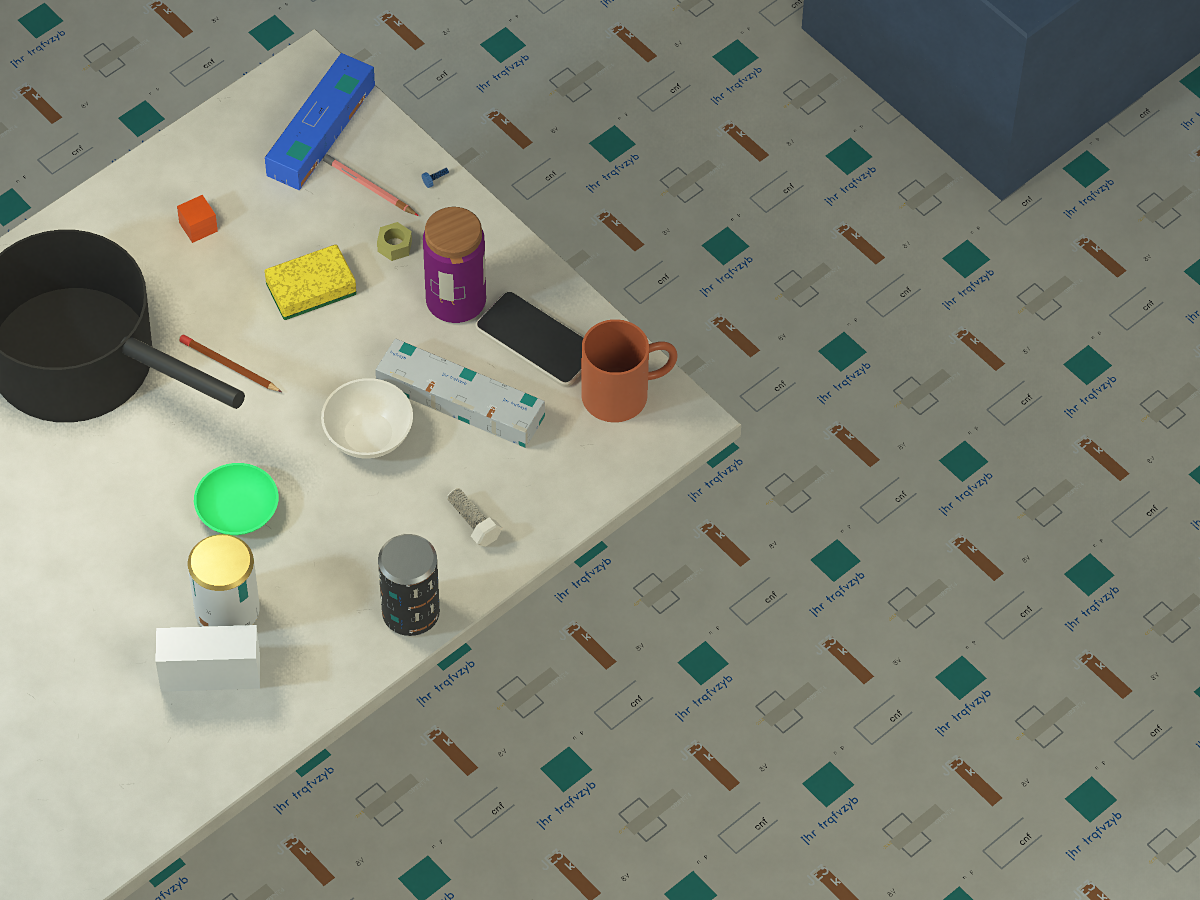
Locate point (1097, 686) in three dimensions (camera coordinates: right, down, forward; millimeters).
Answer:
(659, 313, 5255)

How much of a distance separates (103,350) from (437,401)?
0.407 metres

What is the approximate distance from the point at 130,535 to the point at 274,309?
13.90 inches

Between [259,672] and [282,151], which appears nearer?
[259,672]

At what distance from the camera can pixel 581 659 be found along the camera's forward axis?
5.271 m

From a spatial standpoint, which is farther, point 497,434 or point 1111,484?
point 1111,484

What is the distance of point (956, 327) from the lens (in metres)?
5.568

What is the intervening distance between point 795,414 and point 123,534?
1233mm

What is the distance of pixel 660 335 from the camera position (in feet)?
18.228

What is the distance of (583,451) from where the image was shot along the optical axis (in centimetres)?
464.4

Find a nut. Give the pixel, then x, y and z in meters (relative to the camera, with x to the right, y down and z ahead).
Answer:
(394, 249), at (-0.247, -0.241, 4.775)

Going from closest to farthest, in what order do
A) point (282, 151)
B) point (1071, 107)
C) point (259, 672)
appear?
1. point (259, 672)
2. point (282, 151)
3. point (1071, 107)

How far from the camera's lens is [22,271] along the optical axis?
4702 mm

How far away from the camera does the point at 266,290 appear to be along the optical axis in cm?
476.6

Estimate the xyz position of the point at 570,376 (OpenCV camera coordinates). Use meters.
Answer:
(-0.035, -0.087, 4.692)

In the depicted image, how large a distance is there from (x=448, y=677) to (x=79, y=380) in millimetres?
867

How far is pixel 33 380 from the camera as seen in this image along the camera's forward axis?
4588 mm

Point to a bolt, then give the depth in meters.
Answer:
(475, 518), 4.565 meters

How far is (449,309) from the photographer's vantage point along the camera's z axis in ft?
15.459
